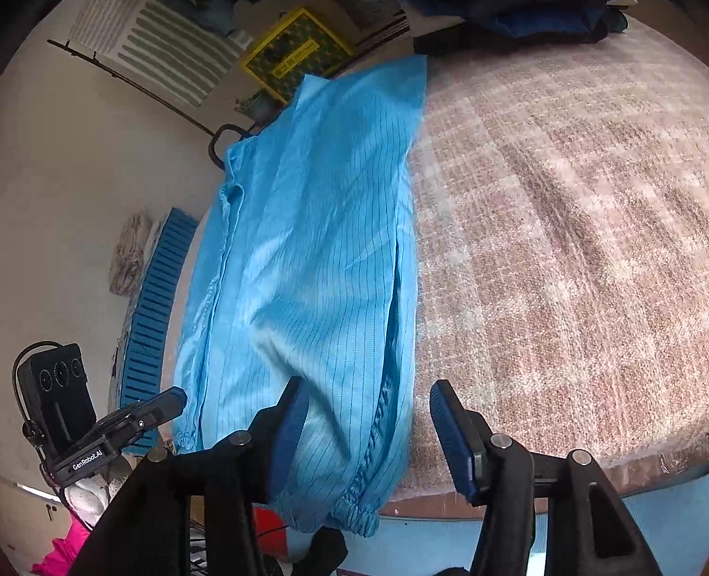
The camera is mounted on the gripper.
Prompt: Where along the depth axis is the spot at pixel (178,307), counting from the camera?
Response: 26.1 in

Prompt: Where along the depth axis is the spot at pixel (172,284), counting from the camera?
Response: 72.7 in

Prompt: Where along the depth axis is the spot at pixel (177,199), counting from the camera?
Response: 76.1 in

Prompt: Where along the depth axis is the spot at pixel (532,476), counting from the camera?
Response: 2.1 in

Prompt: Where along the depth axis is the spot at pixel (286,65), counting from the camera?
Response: 31.5 in

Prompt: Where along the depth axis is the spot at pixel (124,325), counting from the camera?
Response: 74.5 in

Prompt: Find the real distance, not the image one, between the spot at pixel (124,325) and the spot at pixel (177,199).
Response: 45.3 in

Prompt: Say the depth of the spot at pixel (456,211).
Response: 7.6 in

